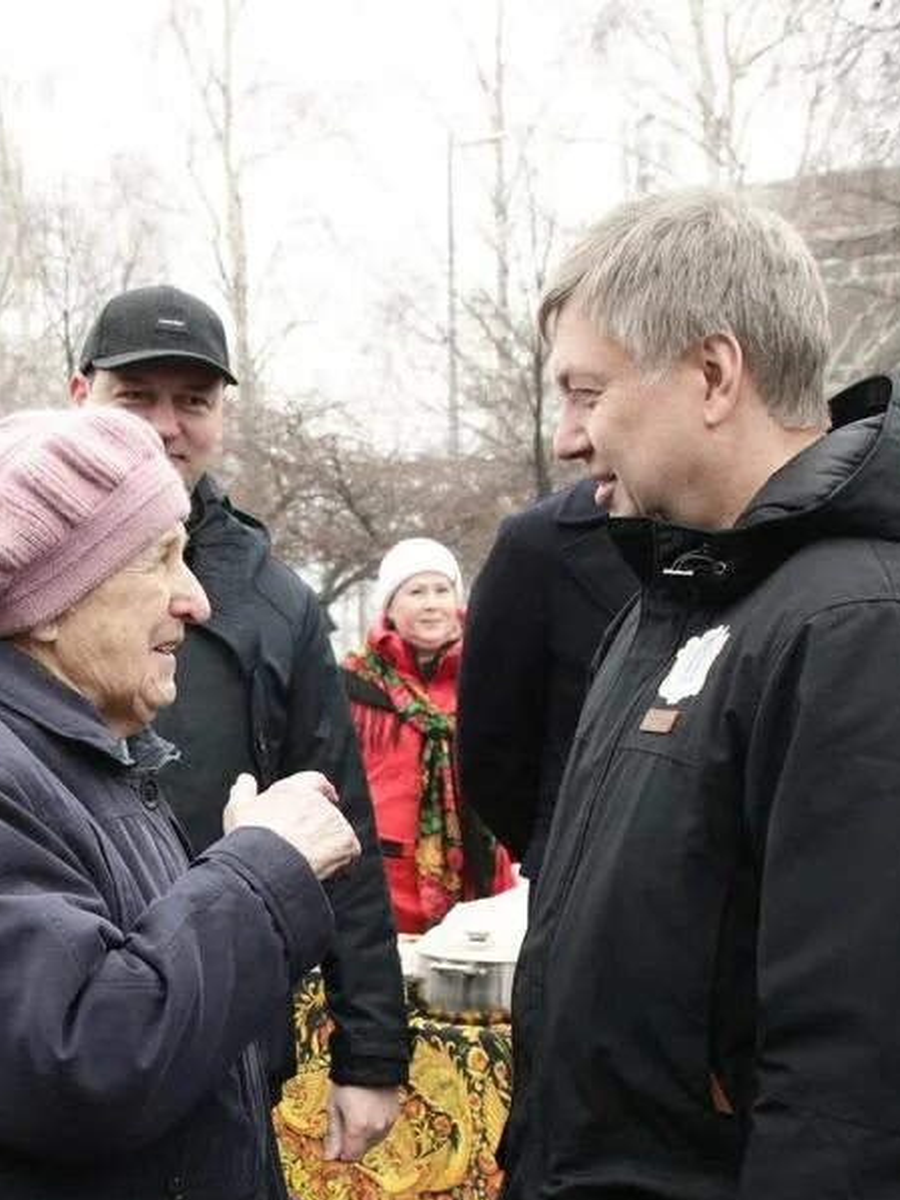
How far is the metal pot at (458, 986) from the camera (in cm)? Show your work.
Edge pixels: (414, 986), (511, 993)
Actual size ≈ 23.4 cm
Apparent size = √((511 - 414)² + (993 - 986)²) = 97 px
Focal length ≈ 2020 px
Depth = focal length × actual size / apparent size = 2020 × 23.4 / 97 = 487.3 cm
